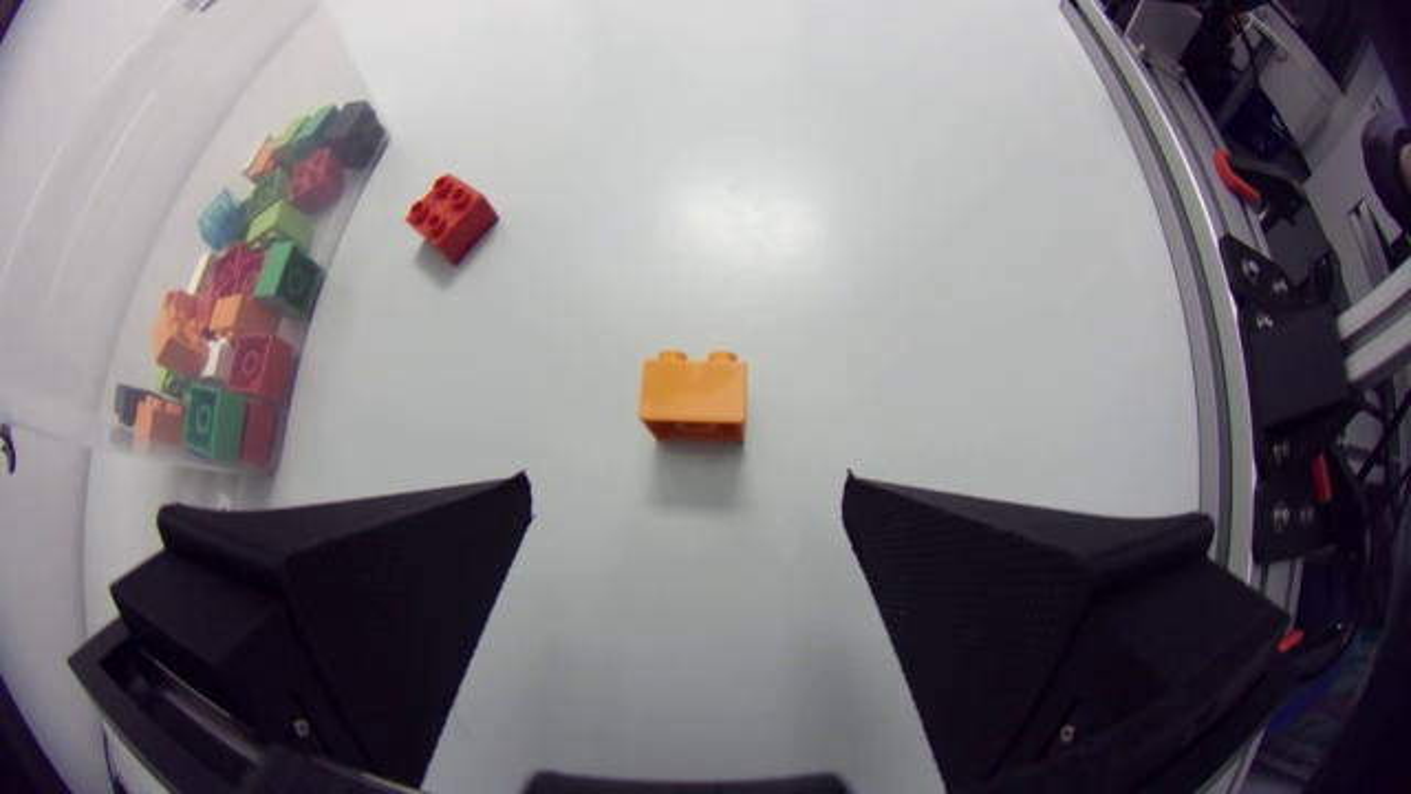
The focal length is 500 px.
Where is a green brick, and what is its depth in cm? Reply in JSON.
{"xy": [292, 274], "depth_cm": 19.6}
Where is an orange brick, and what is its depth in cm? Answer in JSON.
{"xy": [693, 389], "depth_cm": 14.9}
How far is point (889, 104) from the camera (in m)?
0.220
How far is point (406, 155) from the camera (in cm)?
24.9
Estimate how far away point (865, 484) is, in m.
0.099
